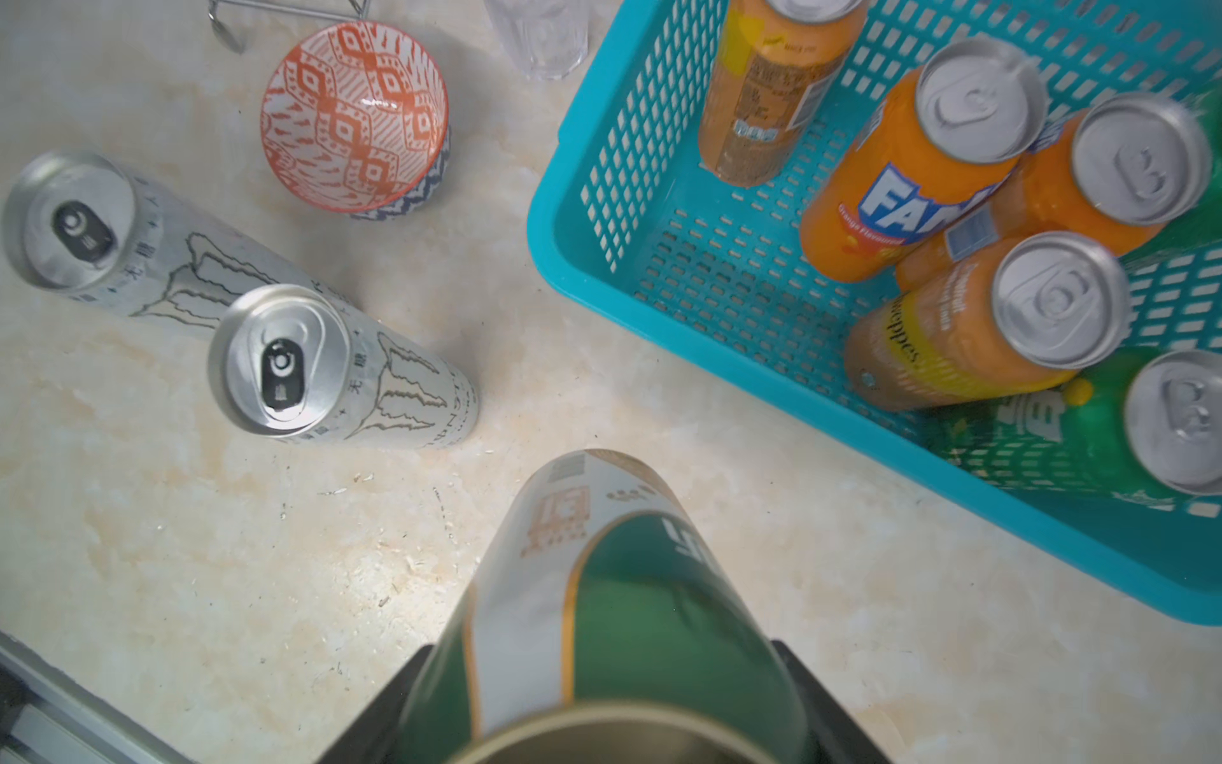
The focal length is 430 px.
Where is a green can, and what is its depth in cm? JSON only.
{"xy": [604, 654], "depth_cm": 5.7}
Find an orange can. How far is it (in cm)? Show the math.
Location: (939, 144)
Opposite edges: (867, 122), (976, 203)
Span in pixels = √((976 - 867)² + (203 - 122)²) = 136 px
Real span ≈ 5.9 cm
Distance from the camera = focal length × real span / span in pixels = 430 × 5.9 / 136 = 18.7 cm
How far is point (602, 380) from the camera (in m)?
0.30
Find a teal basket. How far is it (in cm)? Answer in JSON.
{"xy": [672, 250], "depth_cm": 29.8}
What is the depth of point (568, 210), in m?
0.20
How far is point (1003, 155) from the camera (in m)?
0.17
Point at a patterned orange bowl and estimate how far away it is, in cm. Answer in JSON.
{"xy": [354, 123], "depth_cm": 29.5}
